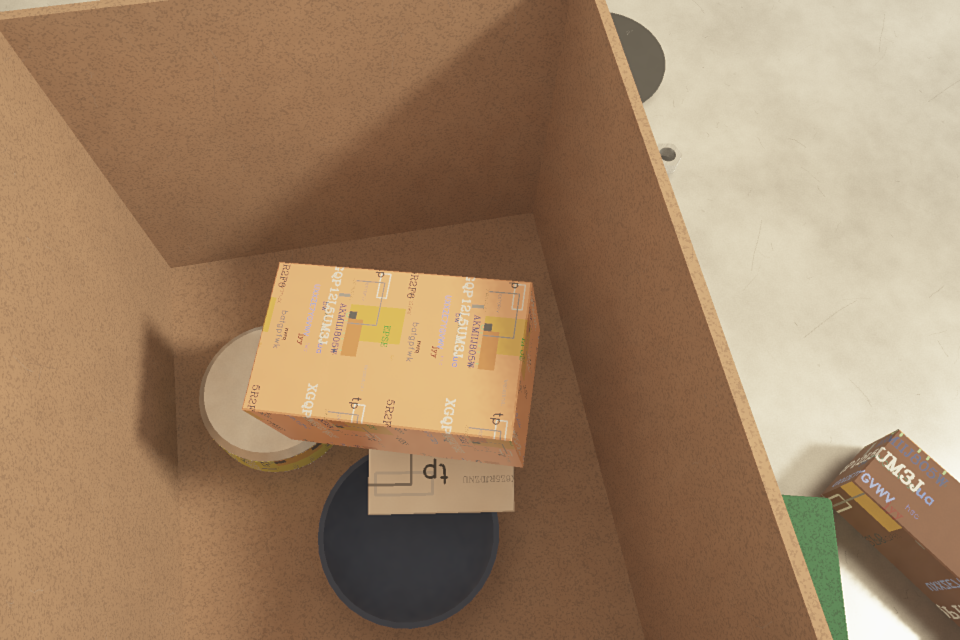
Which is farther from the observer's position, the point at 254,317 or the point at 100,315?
the point at 254,317

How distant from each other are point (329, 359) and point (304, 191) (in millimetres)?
160

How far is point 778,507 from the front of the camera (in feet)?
0.794

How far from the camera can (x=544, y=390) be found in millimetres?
485

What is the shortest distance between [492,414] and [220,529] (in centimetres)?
21.4

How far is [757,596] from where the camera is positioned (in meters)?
0.264

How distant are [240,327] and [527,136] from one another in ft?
0.727

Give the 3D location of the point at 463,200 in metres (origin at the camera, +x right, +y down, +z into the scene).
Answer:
(-0.011, -0.080, 0.507)

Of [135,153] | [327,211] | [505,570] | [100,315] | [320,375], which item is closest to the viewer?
[320,375]

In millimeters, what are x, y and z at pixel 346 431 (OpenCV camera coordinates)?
(-62, 52, 352)

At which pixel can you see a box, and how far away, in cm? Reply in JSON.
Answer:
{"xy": [398, 362], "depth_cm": 33.7}

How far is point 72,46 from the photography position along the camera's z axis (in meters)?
0.334

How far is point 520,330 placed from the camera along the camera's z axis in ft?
1.098

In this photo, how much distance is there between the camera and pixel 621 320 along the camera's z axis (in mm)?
370

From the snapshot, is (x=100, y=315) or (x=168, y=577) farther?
(x=168, y=577)

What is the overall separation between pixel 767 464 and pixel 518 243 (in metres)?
0.306

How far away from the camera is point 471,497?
1.314ft

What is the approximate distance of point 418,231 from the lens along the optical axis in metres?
0.530
